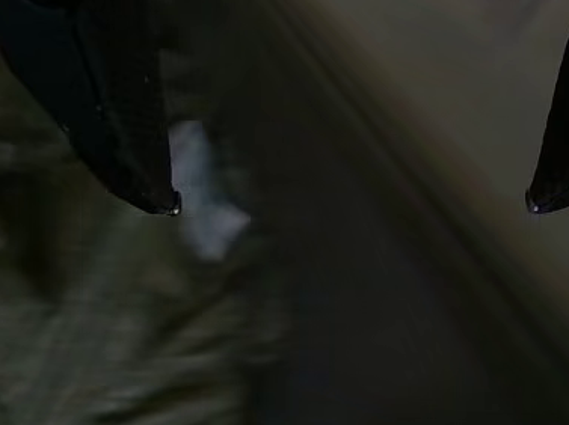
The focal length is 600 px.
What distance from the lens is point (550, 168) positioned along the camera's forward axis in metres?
0.103

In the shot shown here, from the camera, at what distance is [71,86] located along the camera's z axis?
75mm

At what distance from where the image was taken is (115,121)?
8.1 cm

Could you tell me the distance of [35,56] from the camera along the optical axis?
0.071m

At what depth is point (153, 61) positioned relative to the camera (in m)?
0.095

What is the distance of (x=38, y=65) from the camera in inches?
2.85

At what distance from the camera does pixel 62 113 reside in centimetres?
7.9
